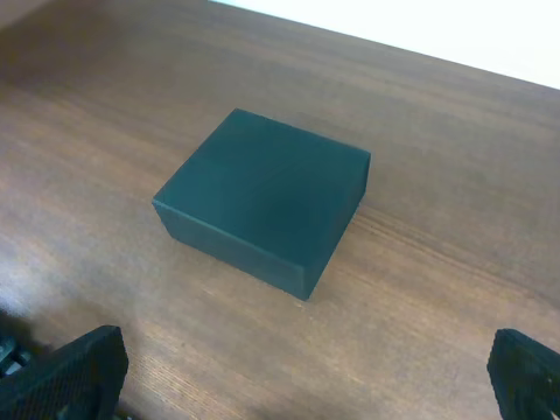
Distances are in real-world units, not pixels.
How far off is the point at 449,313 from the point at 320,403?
7.01 inches

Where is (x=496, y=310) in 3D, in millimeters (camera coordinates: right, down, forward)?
(251, 117, 419)

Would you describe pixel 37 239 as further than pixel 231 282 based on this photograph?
Yes

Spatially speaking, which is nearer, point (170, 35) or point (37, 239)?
point (37, 239)

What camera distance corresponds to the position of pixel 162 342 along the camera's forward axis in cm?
44.2

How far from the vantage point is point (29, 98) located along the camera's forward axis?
73.7 cm

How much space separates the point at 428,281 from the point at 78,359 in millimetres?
434

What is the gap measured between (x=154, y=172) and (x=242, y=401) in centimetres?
36.1

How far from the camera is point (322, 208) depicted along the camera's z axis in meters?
0.43

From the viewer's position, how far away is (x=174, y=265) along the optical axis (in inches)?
19.62

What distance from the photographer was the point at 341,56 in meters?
0.73

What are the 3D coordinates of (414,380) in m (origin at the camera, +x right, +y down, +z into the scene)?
(0.143, 0.180, 0.389)

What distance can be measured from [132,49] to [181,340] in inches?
24.98

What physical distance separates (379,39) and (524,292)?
0.56 meters

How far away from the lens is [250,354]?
424 mm

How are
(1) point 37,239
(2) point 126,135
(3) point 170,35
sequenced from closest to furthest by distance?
(1) point 37,239
(2) point 126,135
(3) point 170,35

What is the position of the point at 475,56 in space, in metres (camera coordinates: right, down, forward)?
(0.361, -0.283, 0.668)

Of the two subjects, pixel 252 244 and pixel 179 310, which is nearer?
pixel 252 244

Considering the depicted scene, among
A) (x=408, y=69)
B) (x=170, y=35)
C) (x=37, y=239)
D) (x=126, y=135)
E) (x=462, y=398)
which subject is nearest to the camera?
(x=462, y=398)

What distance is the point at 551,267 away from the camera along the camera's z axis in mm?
441

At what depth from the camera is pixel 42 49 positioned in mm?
834

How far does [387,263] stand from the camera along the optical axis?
0.47m

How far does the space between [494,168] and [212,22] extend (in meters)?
0.66
